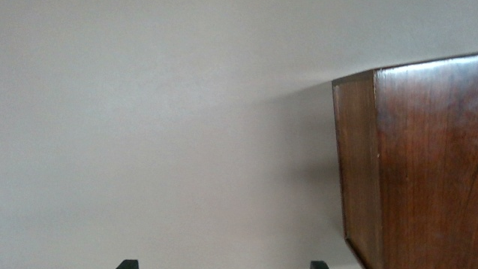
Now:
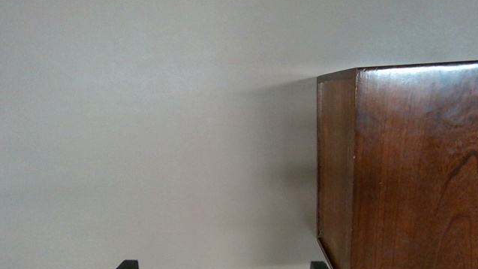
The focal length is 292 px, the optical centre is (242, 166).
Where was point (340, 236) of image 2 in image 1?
[369, 235]
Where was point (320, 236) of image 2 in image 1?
[347, 237]
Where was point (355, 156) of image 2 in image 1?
[379, 154]
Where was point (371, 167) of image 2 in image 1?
[395, 163]
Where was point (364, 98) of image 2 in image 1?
[383, 97]
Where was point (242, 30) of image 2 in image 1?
[255, 42]
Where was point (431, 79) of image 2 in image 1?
[448, 72]
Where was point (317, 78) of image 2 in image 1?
[332, 82]
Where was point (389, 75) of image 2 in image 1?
[407, 72]
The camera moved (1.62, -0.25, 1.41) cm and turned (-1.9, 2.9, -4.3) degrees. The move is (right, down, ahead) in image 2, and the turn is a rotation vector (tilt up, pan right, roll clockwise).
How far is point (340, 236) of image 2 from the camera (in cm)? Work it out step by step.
In image 1: (369, 235)
Lens distortion: small
Corrected for the turn = (369, 235) rotated by (1.9, -2.9, 4.3) degrees = (346, 232)
Shift in x = 346 - 340 = 6 px, too small to triangulate
Depth by eye: about 46.9 cm
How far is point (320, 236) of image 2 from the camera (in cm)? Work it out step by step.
In image 1: (347, 237)
Lens distortion: small
Corrected for the turn = (347, 237) rotated by (1.9, -2.9, 4.3) degrees = (325, 233)
Shift in x = 325 - 320 = 5 px, too small to triangulate
Depth by eye: about 62.8 cm
